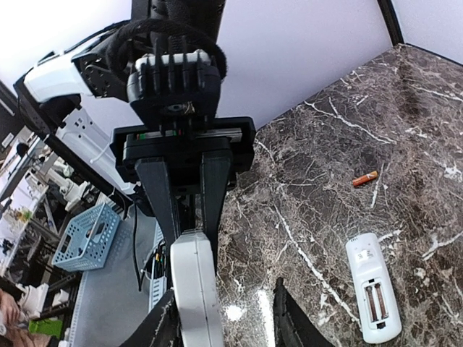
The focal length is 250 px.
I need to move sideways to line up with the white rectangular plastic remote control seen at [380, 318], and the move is 17.1 centimetres right.
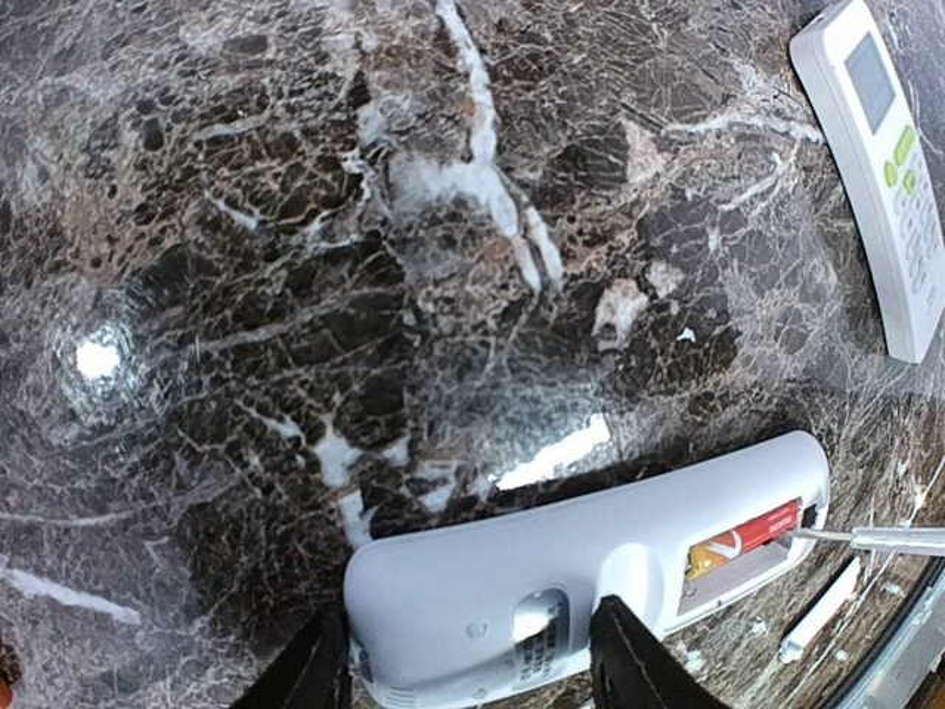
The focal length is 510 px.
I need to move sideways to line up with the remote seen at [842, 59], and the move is 11.4 centimetres right.
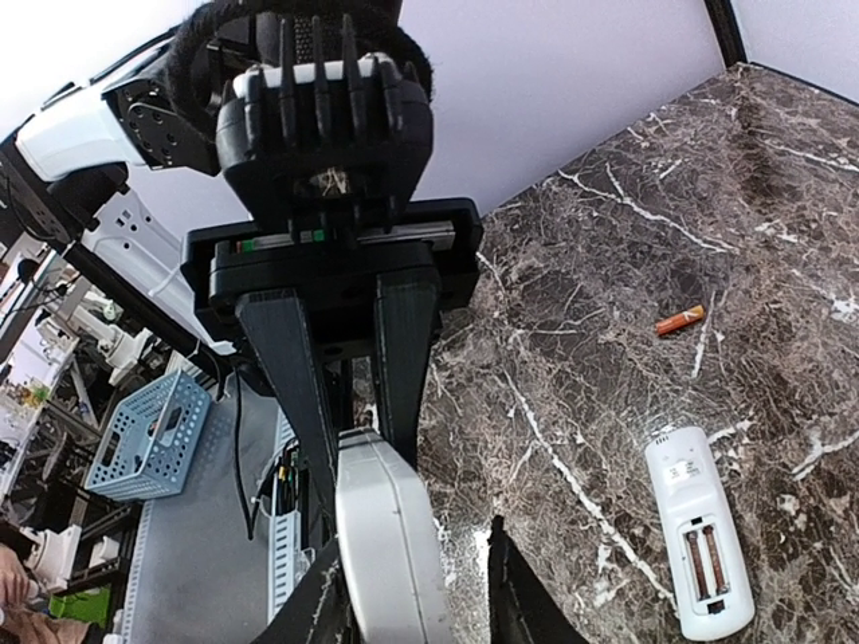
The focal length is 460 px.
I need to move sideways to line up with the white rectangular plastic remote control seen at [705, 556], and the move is 17.1 centimetres right.
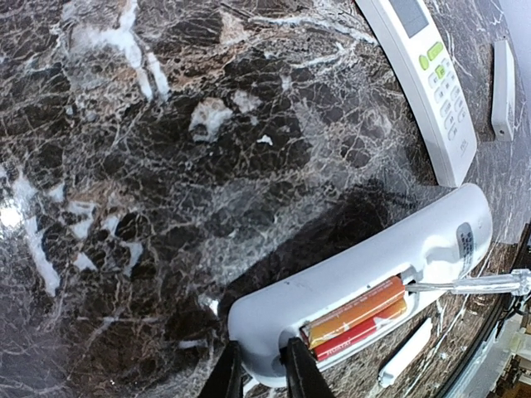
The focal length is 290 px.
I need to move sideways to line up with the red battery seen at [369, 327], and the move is 4.1 centimetres right.
